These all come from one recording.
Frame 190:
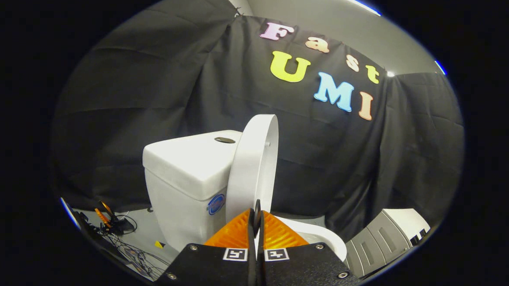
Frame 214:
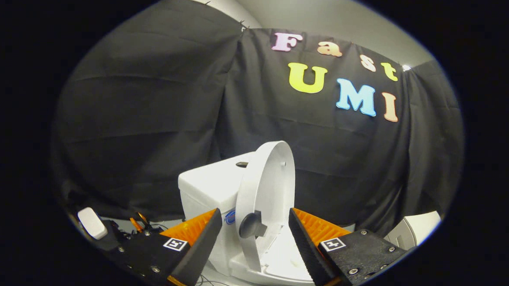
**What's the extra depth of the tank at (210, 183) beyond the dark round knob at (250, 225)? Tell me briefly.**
Just about 9.3 centimetres.

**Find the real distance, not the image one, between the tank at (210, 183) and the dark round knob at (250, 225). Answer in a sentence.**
They're about 13.1 centimetres apart.

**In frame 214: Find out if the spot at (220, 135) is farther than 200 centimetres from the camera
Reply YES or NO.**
NO

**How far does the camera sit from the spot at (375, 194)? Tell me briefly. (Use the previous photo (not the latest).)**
Looks like 76.7 centimetres.

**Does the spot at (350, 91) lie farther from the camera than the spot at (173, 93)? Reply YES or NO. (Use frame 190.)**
YES

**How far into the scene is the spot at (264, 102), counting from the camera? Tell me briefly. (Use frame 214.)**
Looks like 105.2 centimetres.

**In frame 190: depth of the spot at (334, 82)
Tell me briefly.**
Looks like 97.0 centimetres.

